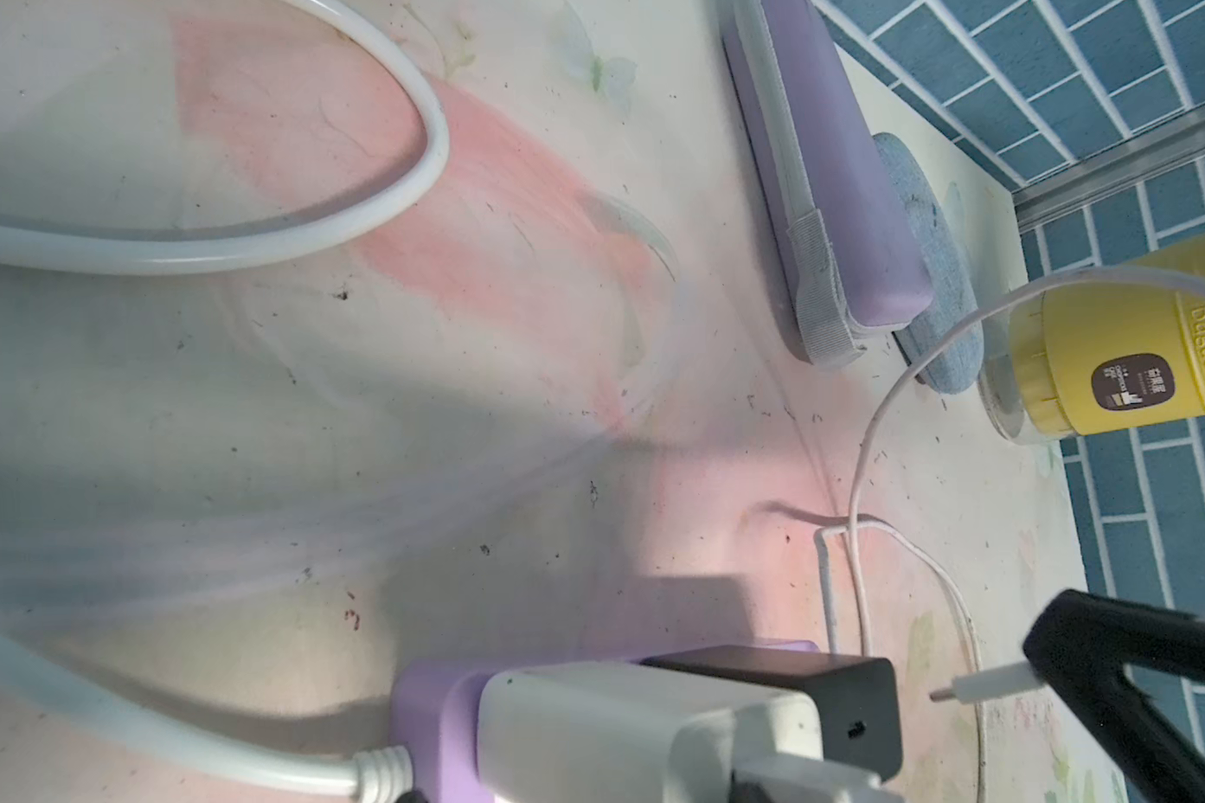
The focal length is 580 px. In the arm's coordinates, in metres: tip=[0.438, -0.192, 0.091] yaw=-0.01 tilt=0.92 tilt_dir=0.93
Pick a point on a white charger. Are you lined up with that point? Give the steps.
White charger: pixel (602, 754)
Where the gripper would land, going straight down: (452, 746)
Offset right in the image ≈ 0.006 m
Offset up in the image ≈ 0.005 m
Image right, in the arm's axes = (cos(yaw), sin(yaw)) = (cos(-0.01), sin(-0.01)) = (1.000, -0.010)
Image up, in the arm's axes = (-sin(yaw), cos(yaw)) = (0.010, 1.000)
Move = offset right * image right + offset up * image up = 0.006 * (1.000, -0.010) + 0.005 * (0.010, 1.000) = (0.006, 0.005) m
Target = tip + move = (0.438, -0.192) + (0.006, 0.005) = (0.444, -0.187) m
Length of the move = sqrt(0.006^2 + 0.005^2) = 0.008 m
Lined up (within 0.02 m)? 0.008 < 0.02, so yes
